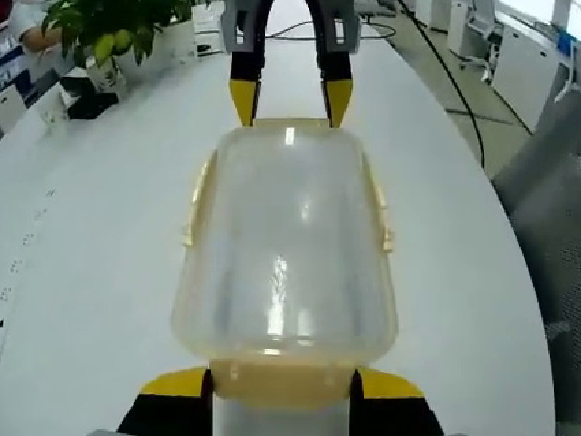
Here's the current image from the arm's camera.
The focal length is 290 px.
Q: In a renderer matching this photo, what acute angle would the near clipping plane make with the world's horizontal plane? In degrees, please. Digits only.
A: 39
